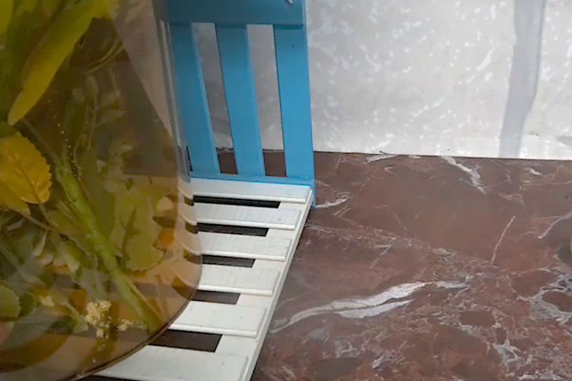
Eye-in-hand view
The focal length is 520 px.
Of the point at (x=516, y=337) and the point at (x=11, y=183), the point at (x=516, y=337) is lower.
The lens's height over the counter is 21.0 centimeters.
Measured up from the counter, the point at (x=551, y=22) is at 9.7 centimeters.
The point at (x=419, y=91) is 4.0 centimeters above the counter.
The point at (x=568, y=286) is 0.0 centimeters above the counter.
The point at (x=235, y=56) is 10.4 centimeters above the counter.
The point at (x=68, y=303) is 4.3 centimeters above the counter.
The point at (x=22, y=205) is 9.6 centimeters above the counter.
